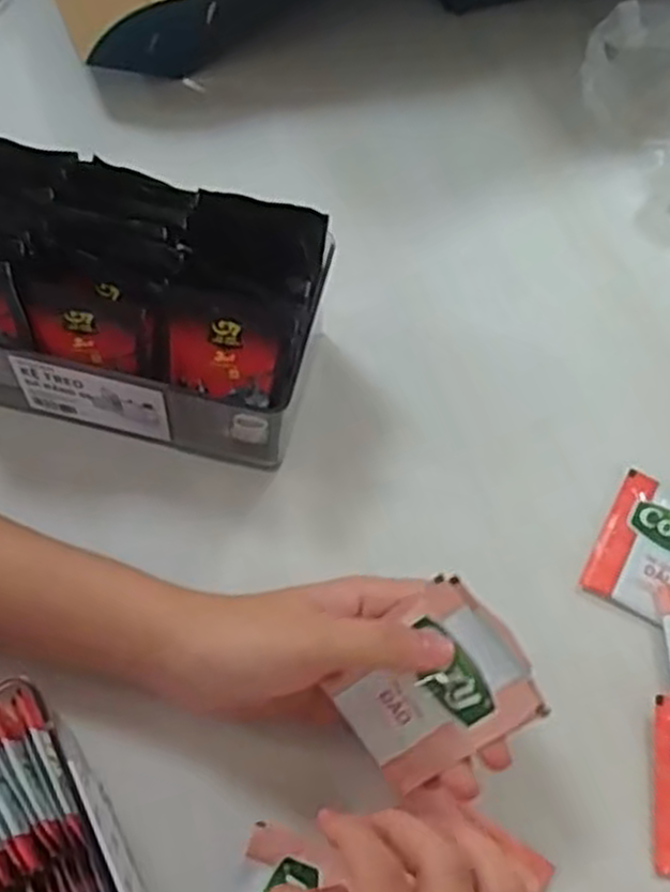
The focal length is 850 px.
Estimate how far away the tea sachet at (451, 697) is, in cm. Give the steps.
Edges: (359, 740), (511, 633)
Actual size ≈ 7.9 cm
Apparent size = √((511 - 359)² + (740 - 633)²) = 186 px
Distance = focal length · actual size / apparent size = 850 · 7.9 / 186 = 36.1 cm
